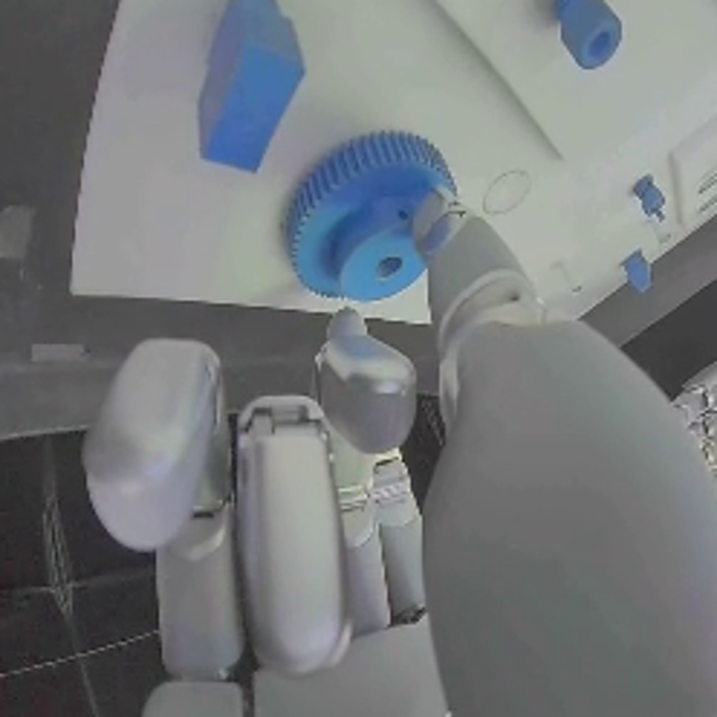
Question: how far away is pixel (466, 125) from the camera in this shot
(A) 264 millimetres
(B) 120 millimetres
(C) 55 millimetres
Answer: (B) 120 millimetres

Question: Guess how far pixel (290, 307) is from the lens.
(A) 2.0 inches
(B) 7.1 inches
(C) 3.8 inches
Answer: (B) 7.1 inches

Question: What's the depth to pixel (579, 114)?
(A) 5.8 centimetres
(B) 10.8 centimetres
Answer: (B) 10.8 centimetres

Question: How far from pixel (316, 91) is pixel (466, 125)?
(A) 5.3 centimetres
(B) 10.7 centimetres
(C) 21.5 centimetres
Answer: (A) 5.3 centimetres

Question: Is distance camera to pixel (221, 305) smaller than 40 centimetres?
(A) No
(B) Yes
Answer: (B) Yes

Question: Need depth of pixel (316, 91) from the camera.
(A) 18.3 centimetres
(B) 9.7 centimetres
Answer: (B) 9.7 centimetres

